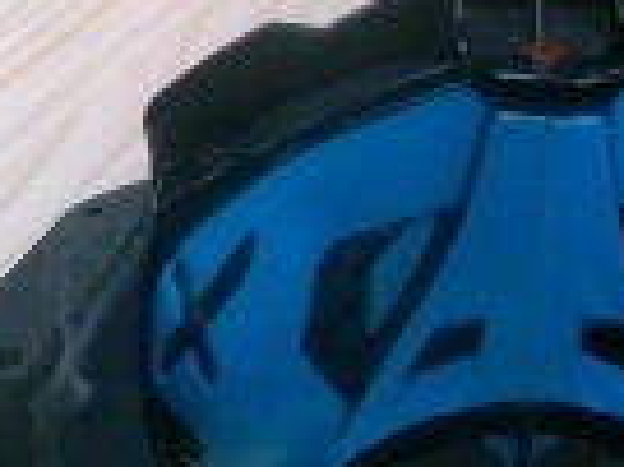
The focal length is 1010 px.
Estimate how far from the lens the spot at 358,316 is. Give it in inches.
The camera is 3.0 in from the spot at 358,316.
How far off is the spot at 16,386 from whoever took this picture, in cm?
Around 6.9 cm.
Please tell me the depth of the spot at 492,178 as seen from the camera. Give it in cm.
It's 7.2 cm away.
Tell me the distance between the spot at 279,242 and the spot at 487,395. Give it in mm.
Roughly 19 mm in a straight line.
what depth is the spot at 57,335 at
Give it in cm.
That's 7.4 cm.
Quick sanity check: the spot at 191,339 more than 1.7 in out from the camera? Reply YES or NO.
YES
